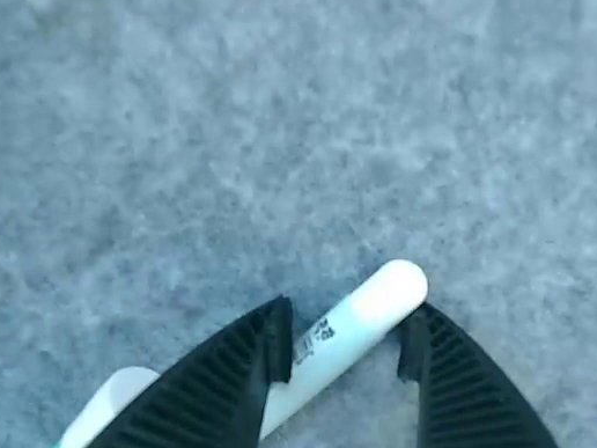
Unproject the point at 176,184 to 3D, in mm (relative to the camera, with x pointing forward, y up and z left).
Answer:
(116, 9, 27)

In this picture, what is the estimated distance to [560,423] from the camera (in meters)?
0.126

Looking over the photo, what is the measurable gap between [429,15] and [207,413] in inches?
3.24

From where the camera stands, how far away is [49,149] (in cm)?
11.7

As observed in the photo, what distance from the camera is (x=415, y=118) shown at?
0.103m

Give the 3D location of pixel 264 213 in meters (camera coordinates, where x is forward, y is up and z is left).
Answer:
(0.115, 0.002, 0.007)

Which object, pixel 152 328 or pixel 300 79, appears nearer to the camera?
pixel 300 79

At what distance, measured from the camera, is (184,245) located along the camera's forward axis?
121mm

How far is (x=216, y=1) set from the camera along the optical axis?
0.332 ft

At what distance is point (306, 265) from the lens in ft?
0.387

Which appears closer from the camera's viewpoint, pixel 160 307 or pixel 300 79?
pixel 300 79

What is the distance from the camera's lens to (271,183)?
0.368ft

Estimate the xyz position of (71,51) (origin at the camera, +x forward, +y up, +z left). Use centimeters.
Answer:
(10.9, 3.5, 4.6)

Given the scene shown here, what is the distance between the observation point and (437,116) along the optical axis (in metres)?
0.103

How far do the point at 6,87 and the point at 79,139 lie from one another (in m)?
0.018

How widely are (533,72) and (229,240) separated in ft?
0.236

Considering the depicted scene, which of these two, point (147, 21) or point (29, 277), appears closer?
point (147, 21)

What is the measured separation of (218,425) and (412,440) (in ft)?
0.211

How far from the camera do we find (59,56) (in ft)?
0.360

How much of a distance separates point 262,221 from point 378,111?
0.114 feet

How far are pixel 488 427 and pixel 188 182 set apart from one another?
0.076 m
